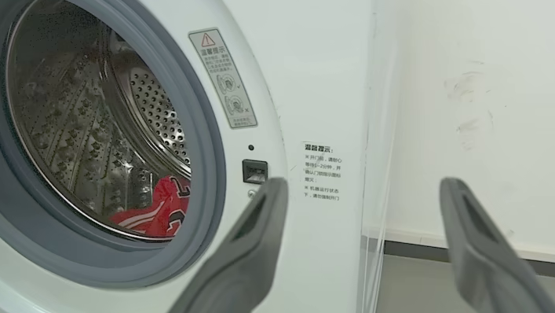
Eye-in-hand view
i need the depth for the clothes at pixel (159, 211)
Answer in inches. 26.8 in
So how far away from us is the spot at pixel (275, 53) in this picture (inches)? 11.5 in
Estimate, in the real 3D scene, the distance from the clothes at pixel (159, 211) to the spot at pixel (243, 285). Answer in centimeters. 62.8 cm
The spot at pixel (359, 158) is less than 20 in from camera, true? Yep
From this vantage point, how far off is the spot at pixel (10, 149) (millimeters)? 556 mm
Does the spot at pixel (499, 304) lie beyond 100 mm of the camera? Nope
